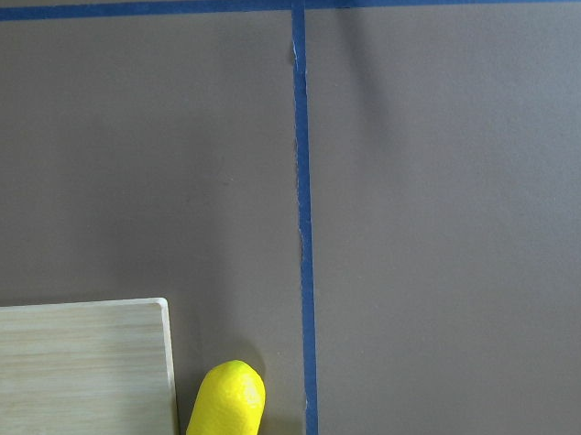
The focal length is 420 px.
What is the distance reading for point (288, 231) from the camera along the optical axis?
34.7 centimetres

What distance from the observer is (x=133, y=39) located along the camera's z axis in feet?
1.099

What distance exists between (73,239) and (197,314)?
4.63 inches

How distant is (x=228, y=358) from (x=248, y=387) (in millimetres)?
42

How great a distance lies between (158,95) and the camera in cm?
33.8

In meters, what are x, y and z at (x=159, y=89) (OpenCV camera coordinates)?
(-0.104, -0.102, 0.338)

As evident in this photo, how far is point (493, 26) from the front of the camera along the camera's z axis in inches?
13.27

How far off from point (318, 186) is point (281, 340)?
0.131 metres

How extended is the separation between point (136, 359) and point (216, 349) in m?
0.064

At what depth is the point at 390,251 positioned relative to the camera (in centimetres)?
34.9

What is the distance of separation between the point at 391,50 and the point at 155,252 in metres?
0.250

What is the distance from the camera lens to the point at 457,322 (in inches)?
13.92

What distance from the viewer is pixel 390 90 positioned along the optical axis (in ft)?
1.113

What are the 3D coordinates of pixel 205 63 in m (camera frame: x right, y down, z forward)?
(-0.067, -0.122, 0.337)

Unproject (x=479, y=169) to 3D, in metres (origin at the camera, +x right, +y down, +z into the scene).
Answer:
(0.154, -0.039, 0.345)

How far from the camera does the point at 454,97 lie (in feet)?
1.117

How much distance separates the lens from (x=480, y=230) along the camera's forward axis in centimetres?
34.8

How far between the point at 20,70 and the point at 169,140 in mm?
129
